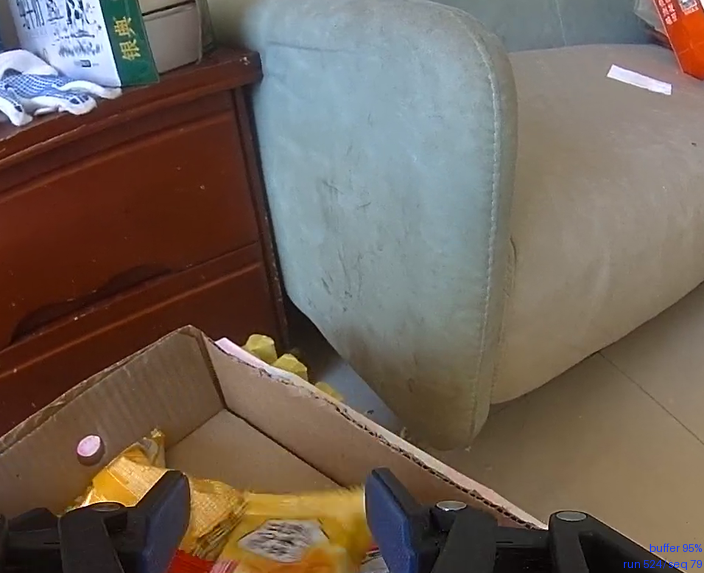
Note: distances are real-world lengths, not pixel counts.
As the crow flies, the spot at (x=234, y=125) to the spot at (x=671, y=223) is 0.498 metres.
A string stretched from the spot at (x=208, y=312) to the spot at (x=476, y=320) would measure 0.351 metres.
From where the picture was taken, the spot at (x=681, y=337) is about 0.842 metres away.
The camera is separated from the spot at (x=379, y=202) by 0.431 metres.
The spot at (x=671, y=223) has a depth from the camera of 0.555 metres.
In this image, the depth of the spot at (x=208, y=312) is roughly 0.645 metres.
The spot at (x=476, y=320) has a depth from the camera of 0.418 metres.
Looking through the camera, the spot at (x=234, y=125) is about 0.560 metres away.
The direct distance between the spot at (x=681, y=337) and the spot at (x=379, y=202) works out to 0.710 metres.
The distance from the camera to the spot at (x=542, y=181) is 0.487 metres.
